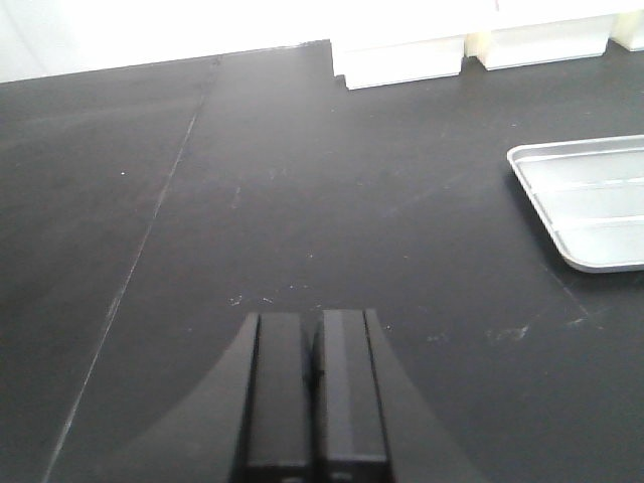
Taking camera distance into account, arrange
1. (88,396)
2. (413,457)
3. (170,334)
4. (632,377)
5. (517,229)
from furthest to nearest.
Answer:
(517,229) > (170,334) > (88,396) > (632,377) > (413,457)

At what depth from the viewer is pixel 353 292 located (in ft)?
1.04

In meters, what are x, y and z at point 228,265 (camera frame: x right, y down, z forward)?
(-0.060, 0.033, 0.355)

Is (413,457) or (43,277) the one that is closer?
(413,457)

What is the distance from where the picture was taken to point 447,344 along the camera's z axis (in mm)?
275

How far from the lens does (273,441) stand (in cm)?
7.8

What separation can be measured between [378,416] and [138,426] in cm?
22.2

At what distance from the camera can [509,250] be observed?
32.7 cm

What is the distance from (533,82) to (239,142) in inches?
12.44

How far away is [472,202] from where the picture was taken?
14.72 inches

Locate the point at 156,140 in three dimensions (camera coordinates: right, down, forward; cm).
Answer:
(-17.3, -8.7, 54.6)

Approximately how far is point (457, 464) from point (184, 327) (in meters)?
0.27

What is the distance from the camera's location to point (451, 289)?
30.7 cm

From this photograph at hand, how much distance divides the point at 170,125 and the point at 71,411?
1.217 feet

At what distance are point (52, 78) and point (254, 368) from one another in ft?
2.75

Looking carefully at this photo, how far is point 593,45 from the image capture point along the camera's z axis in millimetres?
546

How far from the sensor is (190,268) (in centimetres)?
35.9

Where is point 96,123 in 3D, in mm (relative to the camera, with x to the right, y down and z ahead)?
(-267, -118, 610)

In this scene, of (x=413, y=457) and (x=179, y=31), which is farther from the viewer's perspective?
(x=179, y=31)

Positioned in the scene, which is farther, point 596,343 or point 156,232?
point 156,232

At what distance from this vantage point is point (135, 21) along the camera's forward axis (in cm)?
73.4

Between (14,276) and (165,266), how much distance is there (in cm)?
12.0

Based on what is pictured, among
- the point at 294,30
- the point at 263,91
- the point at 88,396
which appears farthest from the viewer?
the point at 294,30
